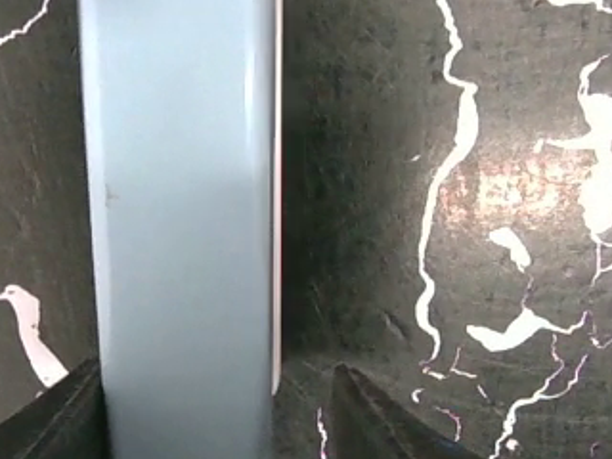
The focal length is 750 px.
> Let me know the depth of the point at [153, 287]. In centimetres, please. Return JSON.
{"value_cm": 11.4}
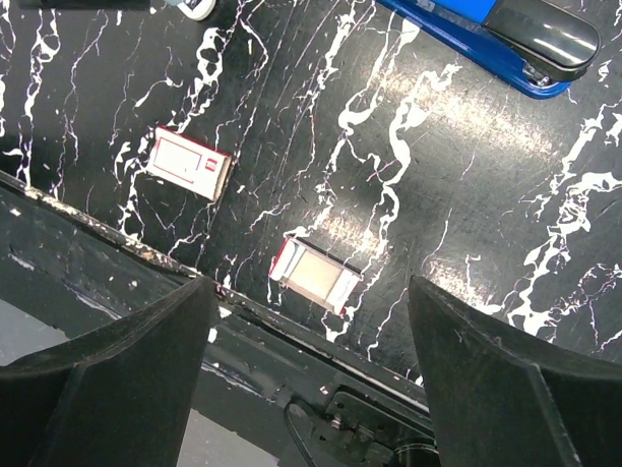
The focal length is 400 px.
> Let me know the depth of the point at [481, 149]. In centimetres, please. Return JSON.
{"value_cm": 29.4}
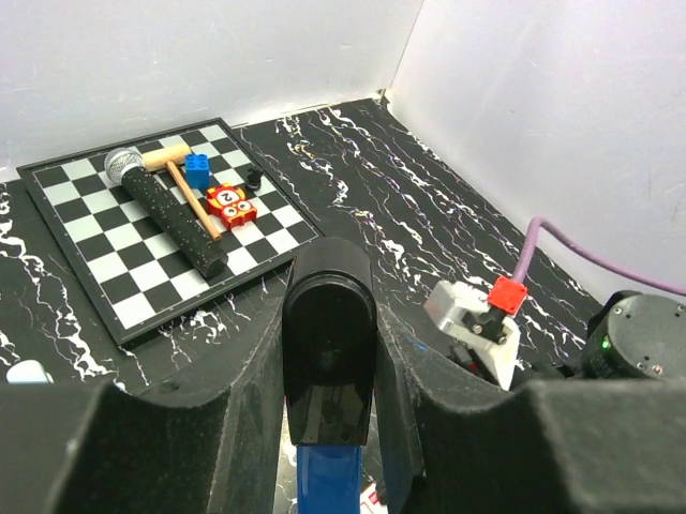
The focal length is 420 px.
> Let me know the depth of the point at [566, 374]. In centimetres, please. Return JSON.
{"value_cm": 30.0}
